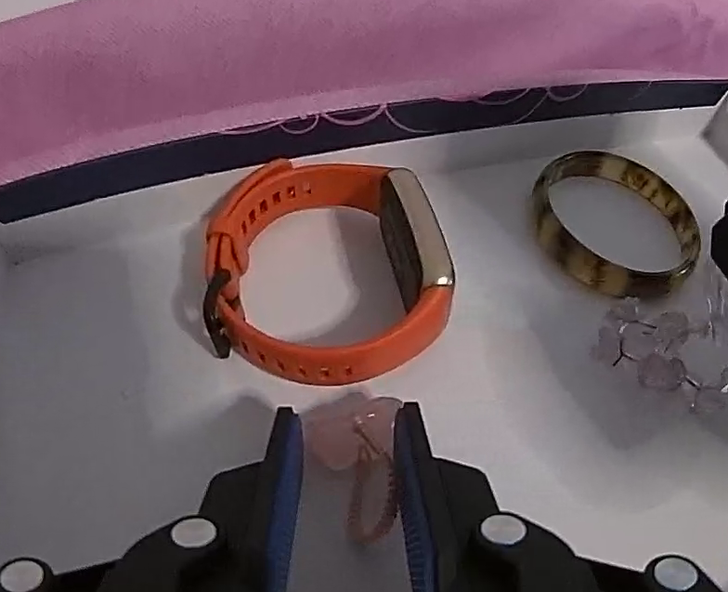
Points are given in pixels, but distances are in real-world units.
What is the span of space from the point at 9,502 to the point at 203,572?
7.6 cm

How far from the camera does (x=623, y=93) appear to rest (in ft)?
0.63

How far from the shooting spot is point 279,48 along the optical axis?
215 mm

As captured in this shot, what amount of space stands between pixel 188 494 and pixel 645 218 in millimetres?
170

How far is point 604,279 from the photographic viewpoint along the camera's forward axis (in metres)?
0.16

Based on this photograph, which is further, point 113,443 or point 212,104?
point 212,104

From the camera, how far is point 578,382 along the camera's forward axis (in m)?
0.15

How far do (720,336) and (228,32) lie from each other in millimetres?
210

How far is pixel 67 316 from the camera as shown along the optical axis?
0.481 ft

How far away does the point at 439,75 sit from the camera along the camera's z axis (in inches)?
9.61

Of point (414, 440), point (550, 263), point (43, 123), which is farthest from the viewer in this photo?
point (43, 123)

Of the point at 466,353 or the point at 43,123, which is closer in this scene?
the point at 466,353

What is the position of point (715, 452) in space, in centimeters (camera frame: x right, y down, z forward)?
(9.9, 4.4, 13.4)

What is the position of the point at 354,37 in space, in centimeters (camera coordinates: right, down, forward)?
(-0.4, -10.7, 22.1)

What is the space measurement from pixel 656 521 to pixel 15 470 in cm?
16.1

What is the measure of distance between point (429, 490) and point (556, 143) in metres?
0.15

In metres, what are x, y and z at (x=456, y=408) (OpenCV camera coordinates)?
(0.023, 0.028, 0.140)

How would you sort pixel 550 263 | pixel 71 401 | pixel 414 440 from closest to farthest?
pixel 414 440 < pixel 71 401 < pixel 550 263

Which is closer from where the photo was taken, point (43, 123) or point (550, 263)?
point (550, 263)

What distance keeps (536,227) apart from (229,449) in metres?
0.11

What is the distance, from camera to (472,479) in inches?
3.72

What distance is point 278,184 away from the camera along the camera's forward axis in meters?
0.16

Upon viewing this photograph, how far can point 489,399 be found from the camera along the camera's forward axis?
14.2 centimetres
